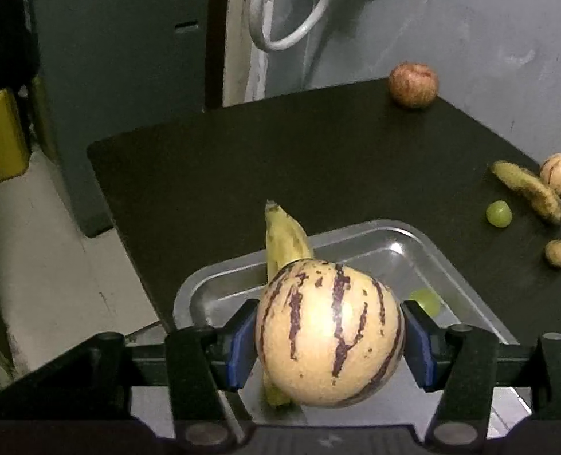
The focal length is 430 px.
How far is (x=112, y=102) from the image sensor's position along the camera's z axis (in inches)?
41.46

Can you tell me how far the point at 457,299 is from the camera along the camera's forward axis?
0.305 m

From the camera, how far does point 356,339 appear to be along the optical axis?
0.394 ft

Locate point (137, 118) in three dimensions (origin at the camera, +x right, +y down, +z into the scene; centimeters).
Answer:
(-41.1, -30.2, 113.6)

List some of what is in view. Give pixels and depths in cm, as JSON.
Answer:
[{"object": "metal tray", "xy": [384, 245], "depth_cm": 34.6}, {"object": "striped melon", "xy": [329, 335], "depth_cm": 12.0}]

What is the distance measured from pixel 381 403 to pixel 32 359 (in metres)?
1.076

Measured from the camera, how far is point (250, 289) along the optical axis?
0.308 m

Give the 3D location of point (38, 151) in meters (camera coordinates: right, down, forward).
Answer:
(-1.035, -0.302, 1.577)

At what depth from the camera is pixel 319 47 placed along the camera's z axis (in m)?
0.772

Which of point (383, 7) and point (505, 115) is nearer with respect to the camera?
point (505, 115)

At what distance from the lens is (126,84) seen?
3.434 feet

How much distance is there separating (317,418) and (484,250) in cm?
22.2

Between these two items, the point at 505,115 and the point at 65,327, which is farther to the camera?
the point at 65,327

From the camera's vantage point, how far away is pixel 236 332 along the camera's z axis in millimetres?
122

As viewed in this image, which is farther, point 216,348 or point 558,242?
point 558,242

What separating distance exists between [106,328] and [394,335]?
1.117 metres

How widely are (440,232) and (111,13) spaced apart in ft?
3.049

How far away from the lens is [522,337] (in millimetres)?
288
